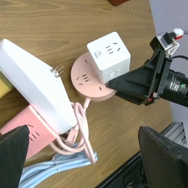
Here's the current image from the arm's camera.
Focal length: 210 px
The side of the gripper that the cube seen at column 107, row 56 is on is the right.
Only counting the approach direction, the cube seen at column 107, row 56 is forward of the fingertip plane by 8 inches.
